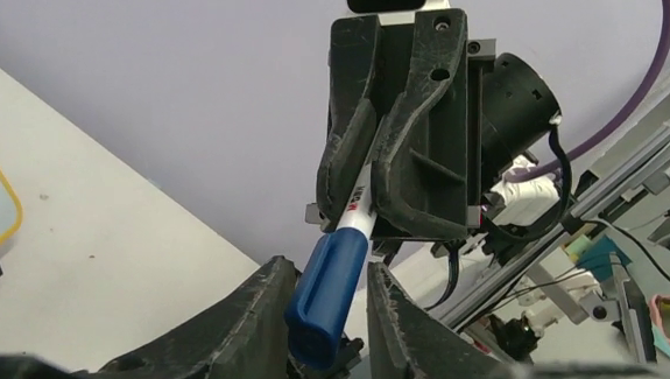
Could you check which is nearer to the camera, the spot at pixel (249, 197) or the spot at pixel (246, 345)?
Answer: the spot at pixel (246, 345)
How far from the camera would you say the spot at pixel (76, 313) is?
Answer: approximately 52.3cm
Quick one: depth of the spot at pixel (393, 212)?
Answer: approximately 16.0cm
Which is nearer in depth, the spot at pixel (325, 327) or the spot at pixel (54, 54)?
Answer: the spot at pixel (325, 327)
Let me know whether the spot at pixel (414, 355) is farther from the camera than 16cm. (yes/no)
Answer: no
